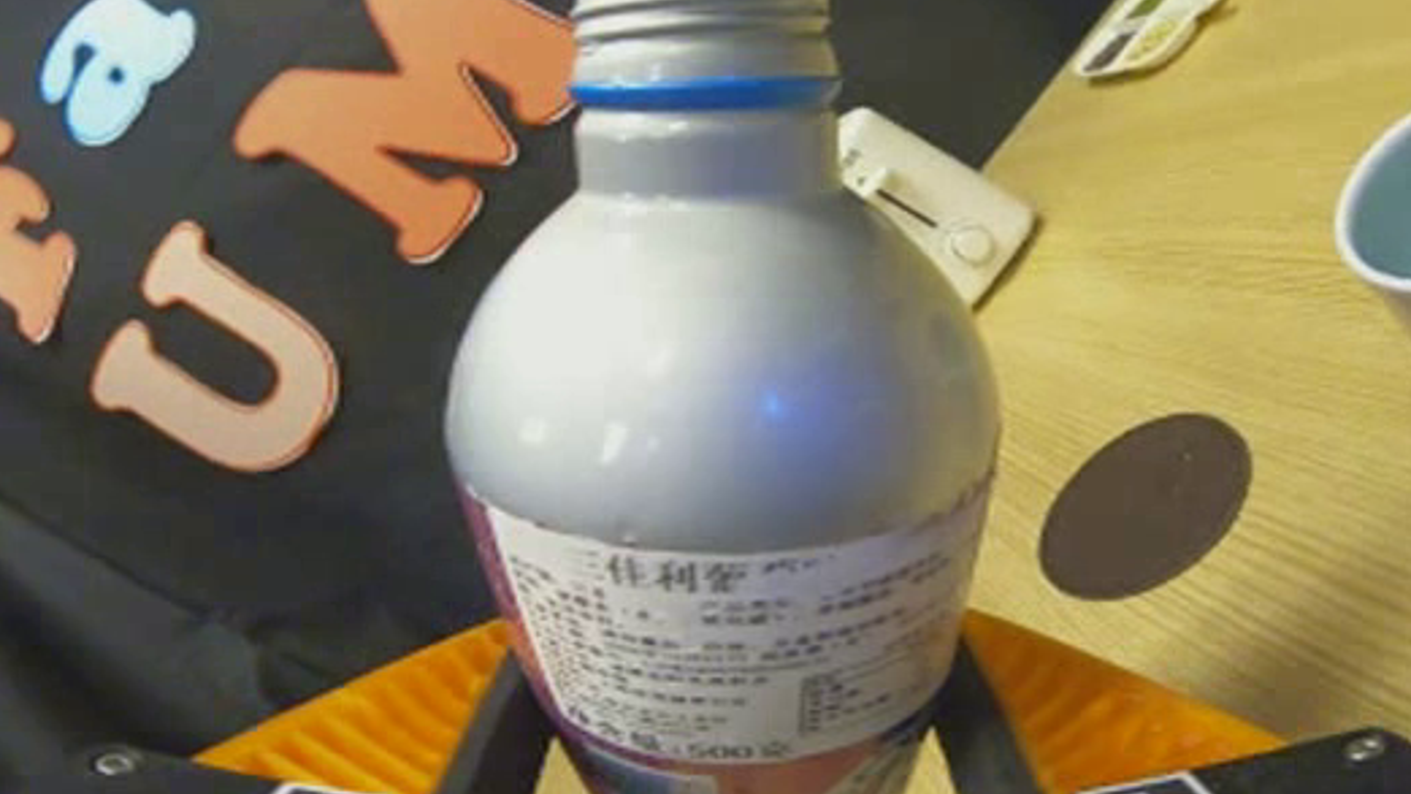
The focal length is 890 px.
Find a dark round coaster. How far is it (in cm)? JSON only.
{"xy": [1155, 475], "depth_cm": 25.2}
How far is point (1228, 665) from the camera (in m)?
0.176
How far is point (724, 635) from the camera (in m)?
0.084
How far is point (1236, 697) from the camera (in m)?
0.167
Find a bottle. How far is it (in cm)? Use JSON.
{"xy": [746, 597], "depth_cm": 8.2}
